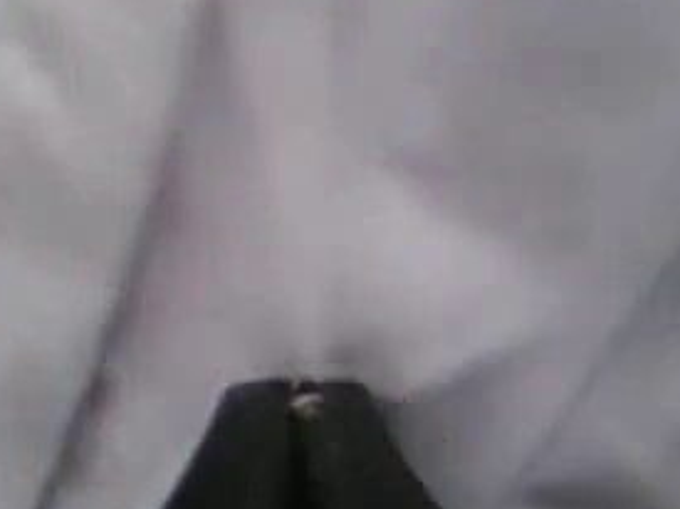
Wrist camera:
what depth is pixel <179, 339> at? Pixel <179, 339> is at a depth of 135 millimeters.
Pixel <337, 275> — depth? The distance from the camera to pixel <337, 275> comes out to 131 millimeters.
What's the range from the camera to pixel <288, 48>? The depth at pixel <288, 48> is 130 millimeters.
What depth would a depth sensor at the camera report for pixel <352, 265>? The camera sees pixel <352, 265> at a depth of 131 millimeters.
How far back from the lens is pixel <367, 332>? The distance from the camera to pixel <367, 332> is 131 millimeters.
